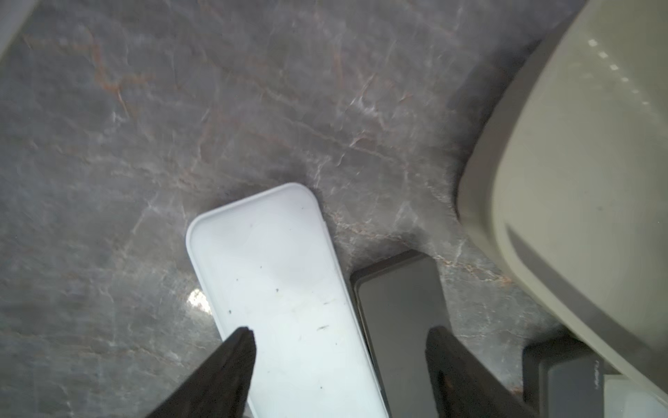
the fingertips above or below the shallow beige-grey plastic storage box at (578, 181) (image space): Below.
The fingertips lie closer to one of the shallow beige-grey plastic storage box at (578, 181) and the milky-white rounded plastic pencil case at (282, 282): the milky-white rounded plastic pencil case.
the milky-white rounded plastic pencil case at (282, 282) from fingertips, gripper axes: Left 3.8 cm, down 3.2 cm and forward 6.3 cm.
